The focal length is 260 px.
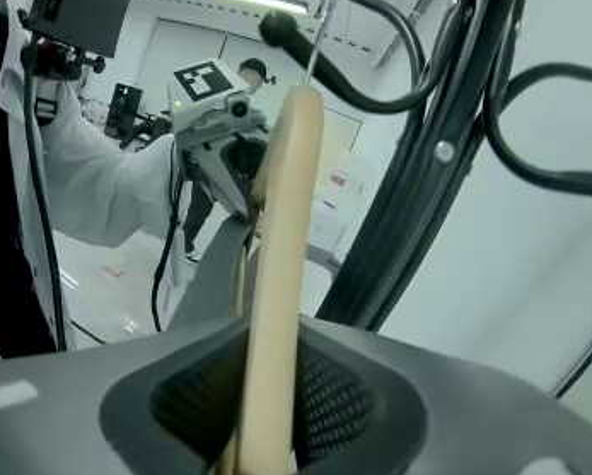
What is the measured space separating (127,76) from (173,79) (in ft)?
15.333

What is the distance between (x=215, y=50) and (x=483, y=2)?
175.06 inches

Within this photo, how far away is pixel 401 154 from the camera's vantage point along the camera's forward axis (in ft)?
0.551

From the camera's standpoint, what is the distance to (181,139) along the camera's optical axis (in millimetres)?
238

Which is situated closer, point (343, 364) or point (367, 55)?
point (343, 364)

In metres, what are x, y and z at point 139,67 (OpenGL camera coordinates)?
(-2.601, 2.713, -3.211)

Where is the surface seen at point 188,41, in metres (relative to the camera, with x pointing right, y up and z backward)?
(-1.730, 3.084, -3.178)

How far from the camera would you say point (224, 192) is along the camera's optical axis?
0.224 metres

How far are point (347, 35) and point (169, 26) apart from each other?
2.900 metres

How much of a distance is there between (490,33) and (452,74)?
1.57 inches

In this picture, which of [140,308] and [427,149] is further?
[140,308]

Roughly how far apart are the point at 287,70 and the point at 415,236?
4.191m

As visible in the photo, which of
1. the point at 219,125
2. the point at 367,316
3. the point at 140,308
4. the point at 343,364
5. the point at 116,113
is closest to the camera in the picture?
the point at 343,364

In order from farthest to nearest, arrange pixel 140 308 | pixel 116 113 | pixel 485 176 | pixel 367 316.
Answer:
pixel 116 113 → pixel 140 308 → pixel 485 176 → pixel 367 316

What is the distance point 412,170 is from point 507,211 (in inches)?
18.73

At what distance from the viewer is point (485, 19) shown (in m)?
0.107

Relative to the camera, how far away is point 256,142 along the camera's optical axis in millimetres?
261

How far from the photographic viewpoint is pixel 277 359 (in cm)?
7.9

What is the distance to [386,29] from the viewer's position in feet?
7.759

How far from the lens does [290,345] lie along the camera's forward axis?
0.264 feet

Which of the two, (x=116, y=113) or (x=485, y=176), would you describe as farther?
(x=116, y=113)

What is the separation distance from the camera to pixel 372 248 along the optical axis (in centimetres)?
18.5

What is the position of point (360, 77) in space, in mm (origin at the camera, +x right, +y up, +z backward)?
(1022, 2386, -3380)
